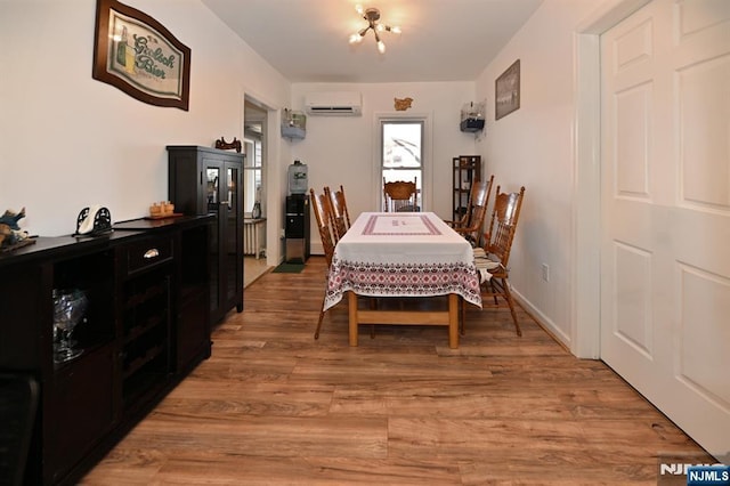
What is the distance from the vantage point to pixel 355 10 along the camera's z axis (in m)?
3.49

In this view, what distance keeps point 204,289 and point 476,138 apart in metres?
4.65

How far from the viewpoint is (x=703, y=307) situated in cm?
175

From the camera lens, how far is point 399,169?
20.8 ft

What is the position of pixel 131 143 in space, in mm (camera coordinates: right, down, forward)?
(-1395, -597, 2533)

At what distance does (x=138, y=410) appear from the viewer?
1.92 m

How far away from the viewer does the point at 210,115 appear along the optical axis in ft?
11.6

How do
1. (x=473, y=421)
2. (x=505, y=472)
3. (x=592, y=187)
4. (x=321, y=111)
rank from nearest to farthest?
(x=505, y=472)
(x=473, y=421)
(x=592, y=187)
(x=321, y=111)

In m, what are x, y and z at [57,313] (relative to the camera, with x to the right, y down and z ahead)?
(-1.15, 0.26, 1.58)

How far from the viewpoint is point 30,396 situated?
4.40ft

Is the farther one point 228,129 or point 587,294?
point 228,129

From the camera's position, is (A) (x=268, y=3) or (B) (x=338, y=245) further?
(A) (x=268, y=3)

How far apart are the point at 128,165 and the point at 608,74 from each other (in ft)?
9.45

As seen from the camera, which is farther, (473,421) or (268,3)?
(268,3)

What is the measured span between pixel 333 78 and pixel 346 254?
3.87 metres

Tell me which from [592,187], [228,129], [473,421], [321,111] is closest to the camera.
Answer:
[473,421]

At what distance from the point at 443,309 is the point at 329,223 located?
1222 millimetres

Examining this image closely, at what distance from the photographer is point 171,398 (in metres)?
2.18

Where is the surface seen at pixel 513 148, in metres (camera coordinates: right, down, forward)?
(1.47, -0.93, 4.18)

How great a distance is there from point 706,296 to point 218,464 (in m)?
2.08

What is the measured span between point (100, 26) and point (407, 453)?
2.55 m

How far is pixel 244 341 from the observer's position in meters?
2.98

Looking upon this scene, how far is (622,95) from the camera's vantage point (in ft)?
7.67
